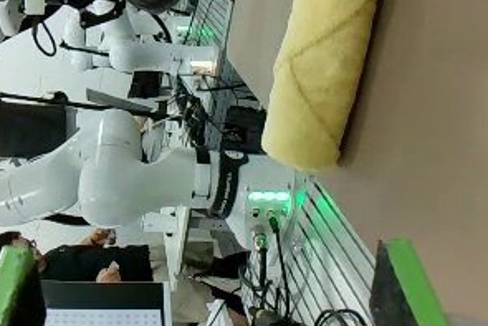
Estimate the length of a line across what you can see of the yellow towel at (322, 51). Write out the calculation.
Physical size ~ 8.3 cm
Edges: (281, 41), (364, 62)
Apparent size = sqrt((364 - 281)**2 + (62 - 41)**2) = 86 px
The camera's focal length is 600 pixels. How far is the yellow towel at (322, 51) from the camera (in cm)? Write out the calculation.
Depth = focal length * physical size / apparent size = 600 * 8.3 / 86 = 57.9 cm
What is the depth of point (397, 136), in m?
0.482
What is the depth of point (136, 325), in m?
1.397
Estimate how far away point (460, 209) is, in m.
0.377
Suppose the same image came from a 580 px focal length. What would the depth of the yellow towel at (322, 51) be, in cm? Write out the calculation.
Depth = focal length * physical size / apparent size = 580 * 8.3 / 86 = 56.0 cm
